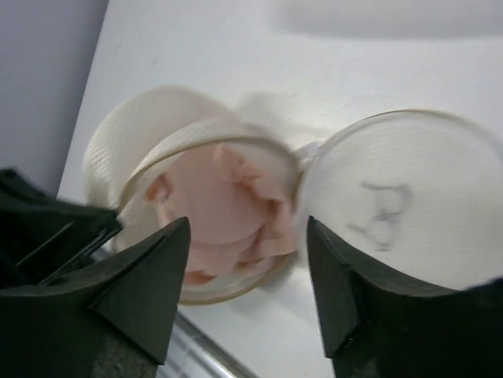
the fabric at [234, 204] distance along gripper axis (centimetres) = 7.6
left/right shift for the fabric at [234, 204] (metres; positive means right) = -0.015
